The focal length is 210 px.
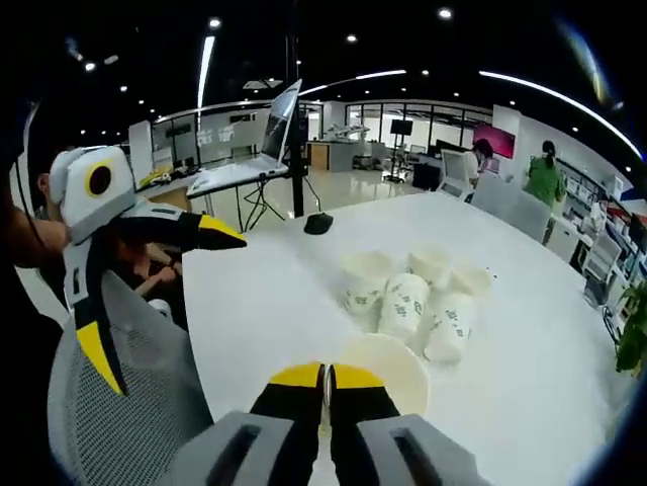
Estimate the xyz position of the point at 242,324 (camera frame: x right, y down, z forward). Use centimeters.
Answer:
(-12.5, 9.6, 29.8)

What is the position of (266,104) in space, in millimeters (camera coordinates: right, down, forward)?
(-1687, -4568, 4836)

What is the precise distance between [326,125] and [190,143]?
3.94m

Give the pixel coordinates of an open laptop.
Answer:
(265, 142)

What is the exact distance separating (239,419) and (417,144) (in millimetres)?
6026

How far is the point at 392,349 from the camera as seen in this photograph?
126mm

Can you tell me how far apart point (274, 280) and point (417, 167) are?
456.2 cm

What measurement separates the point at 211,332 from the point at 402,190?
4.23 m

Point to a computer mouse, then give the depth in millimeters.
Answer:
(317, 224), 549 millimeters

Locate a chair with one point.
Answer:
[130,396]

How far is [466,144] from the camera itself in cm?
384.1

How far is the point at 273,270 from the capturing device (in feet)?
1.35

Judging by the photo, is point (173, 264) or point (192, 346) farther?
point (173, 264)

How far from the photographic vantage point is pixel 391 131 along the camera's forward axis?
3.80 metres

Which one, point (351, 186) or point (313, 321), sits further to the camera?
point (351, 186)

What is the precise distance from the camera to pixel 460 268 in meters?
0.29

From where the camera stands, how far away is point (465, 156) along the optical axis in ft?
5.22

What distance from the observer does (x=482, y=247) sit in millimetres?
522

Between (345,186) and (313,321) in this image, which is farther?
(345,186)

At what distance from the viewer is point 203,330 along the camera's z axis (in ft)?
0.92
